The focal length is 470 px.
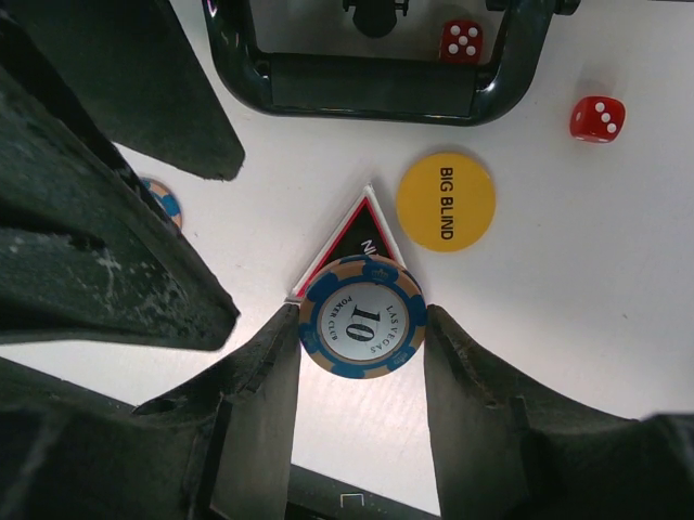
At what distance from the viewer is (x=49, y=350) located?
0.247 meters

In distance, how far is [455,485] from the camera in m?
0.086

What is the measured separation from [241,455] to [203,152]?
11.1 centimetres

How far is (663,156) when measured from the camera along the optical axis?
21.8 centimetres

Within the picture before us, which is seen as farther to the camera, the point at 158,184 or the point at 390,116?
the point at 158,184

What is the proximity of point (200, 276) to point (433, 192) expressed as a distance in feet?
0.501

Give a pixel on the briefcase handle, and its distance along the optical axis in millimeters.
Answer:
(376,87), 201 millimeters

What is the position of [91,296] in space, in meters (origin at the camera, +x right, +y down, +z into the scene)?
(-0.047, 0.007, 0.088)

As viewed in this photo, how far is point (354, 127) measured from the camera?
0.223 meters

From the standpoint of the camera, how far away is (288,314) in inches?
5.13

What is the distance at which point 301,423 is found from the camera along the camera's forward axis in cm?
24.8

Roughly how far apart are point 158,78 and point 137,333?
7.8cm

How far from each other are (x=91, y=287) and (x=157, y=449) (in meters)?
0.053

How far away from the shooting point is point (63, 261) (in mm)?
81

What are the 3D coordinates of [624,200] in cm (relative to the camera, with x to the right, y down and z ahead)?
(13.7, -2.9, 22.3)

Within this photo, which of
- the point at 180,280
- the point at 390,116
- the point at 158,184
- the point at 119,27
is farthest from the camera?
the point at 158,184

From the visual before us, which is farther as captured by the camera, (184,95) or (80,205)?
(184,95)

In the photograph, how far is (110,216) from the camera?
0.078 meters
